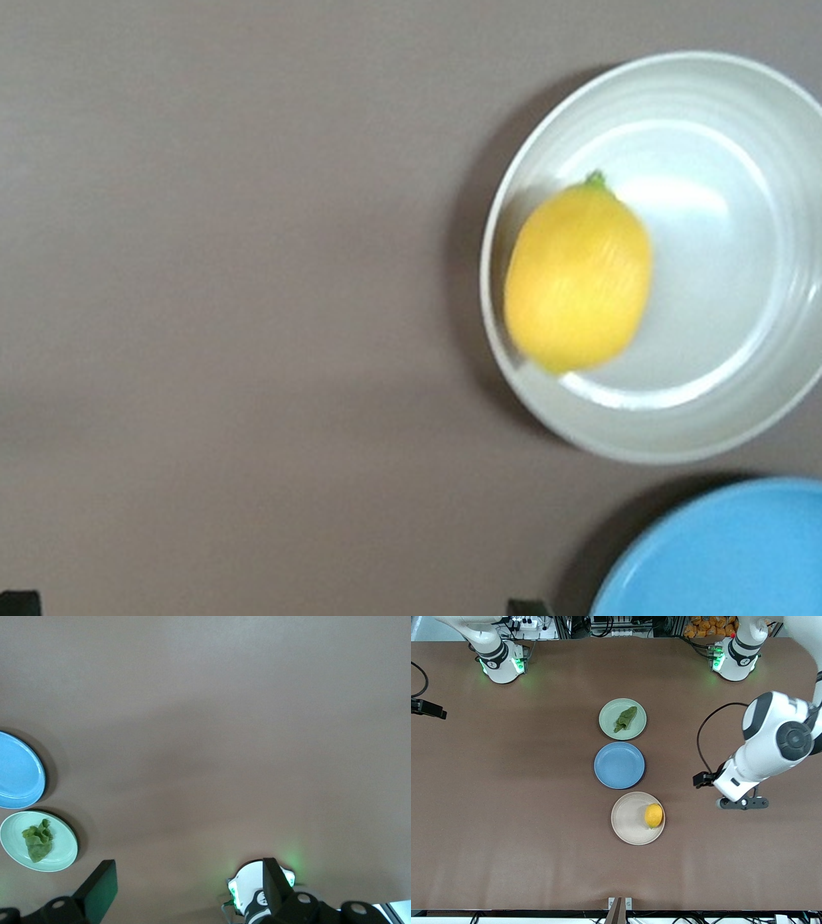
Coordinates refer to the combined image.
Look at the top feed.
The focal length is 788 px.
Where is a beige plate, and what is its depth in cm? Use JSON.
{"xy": [743, 249], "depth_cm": 39.8}
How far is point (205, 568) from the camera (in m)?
0.407
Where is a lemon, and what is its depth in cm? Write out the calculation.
Location: (579, 274)
Edge pixels: (510, 341), (643, 223)
Size in the image = √((643 − 510)² + (341 − 223)²) = 178 px
Real size ≈ 7.7 cm
Depth = focal length × real size / size in the image = 788 × 7.7 / 178 = 34.1 cm
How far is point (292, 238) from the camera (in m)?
0.379
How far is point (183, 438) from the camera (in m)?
0.392
